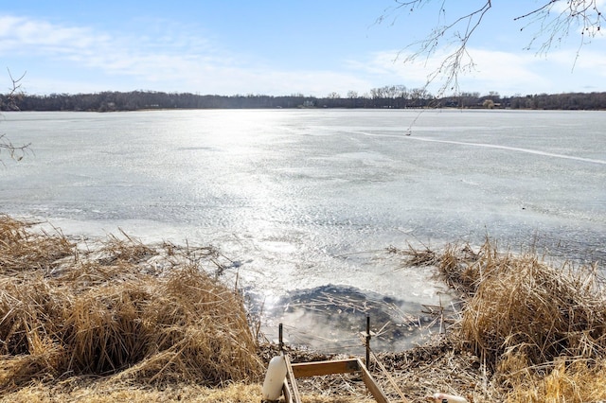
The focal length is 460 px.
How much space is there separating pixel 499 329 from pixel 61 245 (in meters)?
4.83

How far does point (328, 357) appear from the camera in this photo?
3387mm

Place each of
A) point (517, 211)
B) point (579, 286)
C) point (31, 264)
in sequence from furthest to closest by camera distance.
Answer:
1. point (517, 211)
2. point (31, 264)
3. point (579, 286)

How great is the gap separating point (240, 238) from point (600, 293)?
157 inches

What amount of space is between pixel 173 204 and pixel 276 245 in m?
2.96

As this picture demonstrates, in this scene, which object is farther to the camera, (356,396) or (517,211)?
(517,211)

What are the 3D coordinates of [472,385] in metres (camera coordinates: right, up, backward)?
(1.14, -1.24, -3.09)

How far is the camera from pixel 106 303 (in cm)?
346

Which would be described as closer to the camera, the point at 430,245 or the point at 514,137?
the point at 430,245

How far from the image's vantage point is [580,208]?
24.0ft

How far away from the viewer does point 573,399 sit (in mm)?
2520

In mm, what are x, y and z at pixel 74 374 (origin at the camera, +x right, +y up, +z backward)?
(-1516, -1146, -3049)

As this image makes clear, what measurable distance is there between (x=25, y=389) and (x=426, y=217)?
5.59 m

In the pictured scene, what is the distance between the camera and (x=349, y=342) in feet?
11.9

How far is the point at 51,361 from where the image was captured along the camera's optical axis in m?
3.06

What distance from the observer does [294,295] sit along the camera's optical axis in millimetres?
4445

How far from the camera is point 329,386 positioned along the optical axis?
3.05m

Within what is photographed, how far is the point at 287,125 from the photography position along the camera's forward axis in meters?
31.6

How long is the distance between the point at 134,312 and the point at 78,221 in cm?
404

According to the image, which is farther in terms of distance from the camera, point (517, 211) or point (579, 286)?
point (517, 211)

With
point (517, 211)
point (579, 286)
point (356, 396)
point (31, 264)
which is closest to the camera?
point (356, 396)

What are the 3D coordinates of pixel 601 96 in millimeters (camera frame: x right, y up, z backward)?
(40276, 14106, -62000)

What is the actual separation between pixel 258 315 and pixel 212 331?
79cm
